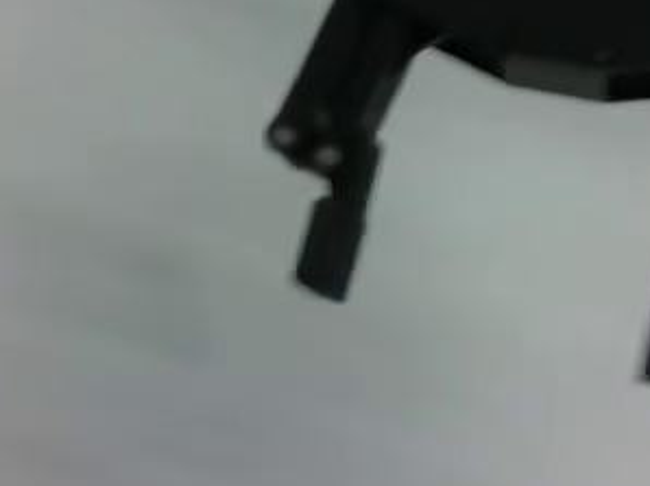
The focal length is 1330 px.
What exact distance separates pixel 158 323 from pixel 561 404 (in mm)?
126

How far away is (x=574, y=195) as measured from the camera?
52.1 cm

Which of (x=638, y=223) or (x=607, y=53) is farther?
(x=638, y=223)

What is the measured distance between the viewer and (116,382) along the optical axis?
37.3cm

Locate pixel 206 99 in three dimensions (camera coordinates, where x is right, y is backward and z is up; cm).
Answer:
(-4.6, -51.2, 5.6)

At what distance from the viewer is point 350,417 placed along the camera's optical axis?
386mm

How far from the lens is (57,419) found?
35.5 centimetres

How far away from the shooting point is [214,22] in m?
0.563

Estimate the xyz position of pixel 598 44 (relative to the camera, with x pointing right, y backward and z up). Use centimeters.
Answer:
(4.9, -24.5, 3.6)

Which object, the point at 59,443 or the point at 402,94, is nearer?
the point at 59,443

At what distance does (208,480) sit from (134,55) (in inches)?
8.87

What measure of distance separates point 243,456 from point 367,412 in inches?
1.78

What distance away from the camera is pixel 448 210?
0.489m

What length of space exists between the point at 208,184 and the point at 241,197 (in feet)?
0.041

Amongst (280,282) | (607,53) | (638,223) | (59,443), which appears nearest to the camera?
(607,53)

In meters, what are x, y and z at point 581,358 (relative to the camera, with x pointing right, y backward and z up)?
(0.082, -0.437, -0.037)

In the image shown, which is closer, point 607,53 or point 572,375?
point 607,53

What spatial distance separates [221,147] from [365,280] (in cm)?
8.3

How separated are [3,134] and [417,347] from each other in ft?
0.535

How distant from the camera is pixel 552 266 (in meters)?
0.477

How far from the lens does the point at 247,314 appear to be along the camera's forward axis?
16.21 inches

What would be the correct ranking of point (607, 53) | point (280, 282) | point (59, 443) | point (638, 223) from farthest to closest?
point (638, 223) → point (280, 282) → point (59, 443) → point (607, 53)

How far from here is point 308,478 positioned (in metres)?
0.362
